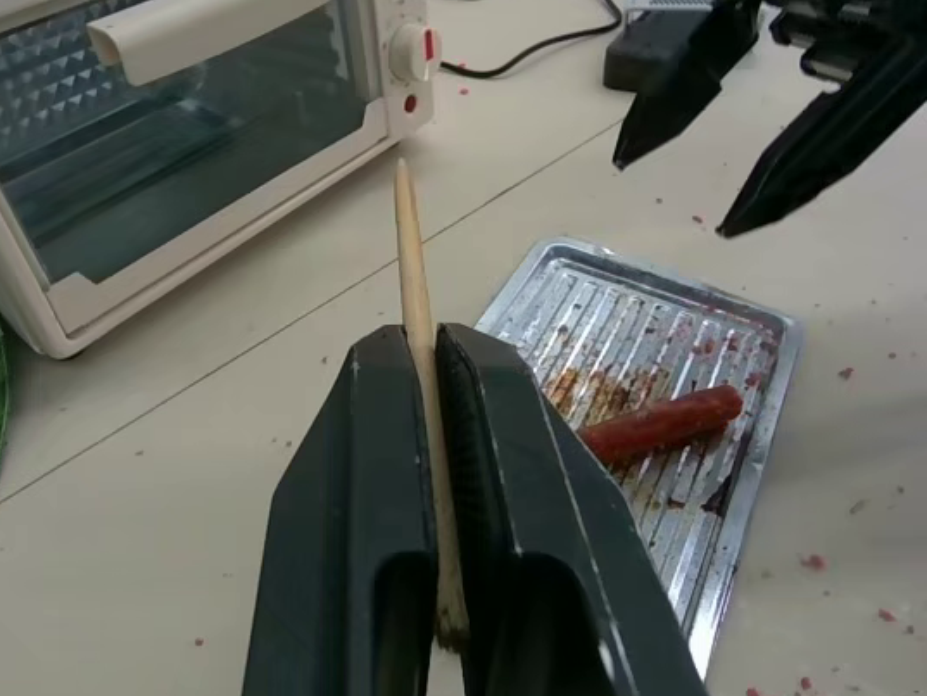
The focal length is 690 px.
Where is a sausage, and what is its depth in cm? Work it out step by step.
Position in the image: (660, 425)
Edge pixels: (656, 405), (668, 446)
Size in pixels = √((668 - 656)² + (446 - 405)²) = 43 px
Real size ≈ 1.7 cm
Distance from the camera = focal length × real size / size in pixels = 690 × 1.7 / 43 = 27.3 cm
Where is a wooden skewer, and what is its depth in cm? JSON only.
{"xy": [453, 627], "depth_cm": 6.5}
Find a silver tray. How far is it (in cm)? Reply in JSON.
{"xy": [613, 334], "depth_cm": 34.0}
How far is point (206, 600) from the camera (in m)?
0.255
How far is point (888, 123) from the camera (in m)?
0.213
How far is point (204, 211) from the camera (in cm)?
37.4
